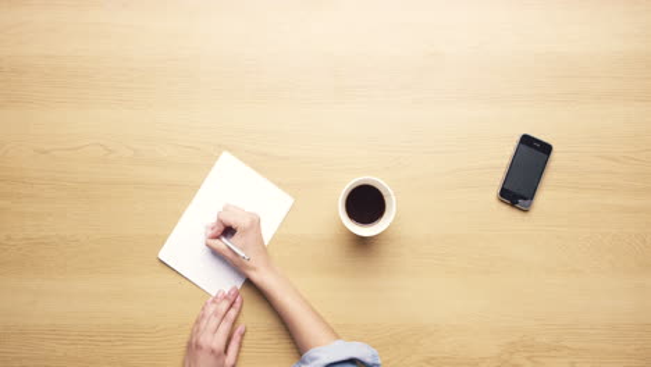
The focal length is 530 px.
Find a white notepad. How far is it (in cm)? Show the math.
Location: (206, 211)
Endpoints: (182, 274), (258, 174)
Apparent size = sqrt((258 - 182)^2 + (274 - 174)^2) = 126 px
Actual size ≈ 19.7 cm
Depth = focal length * actual size / apparent size = 530 * 19.7 / 126 = 82.9 cm
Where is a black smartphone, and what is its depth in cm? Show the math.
Location: (525, 171)
Endpoints: (512, 205), (537, 139)
Apparent size = sqrt((537 - 512)^2 + (205 - 139)^2) = 71 px
Actual size ≈ 11.1 cm
Depth = focal length * actual size / apparent size = 530 * 11.1 / 71 = 82.9 cm
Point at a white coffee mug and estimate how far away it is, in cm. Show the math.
Location: (379, 223)
Endpoints: (363, 235), (373, 177)
Apparent size = sqrt((373 - 363)^2 + (235 - 177)^2) = 59 px
Actual size ≈ 8.8 cm
Depth = focal length * actual size / apparent size = 530 * 8.8 / 59 = 79.1 cm
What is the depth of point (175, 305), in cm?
81.9
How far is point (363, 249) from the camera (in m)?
0.829
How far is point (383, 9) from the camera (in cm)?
84.6
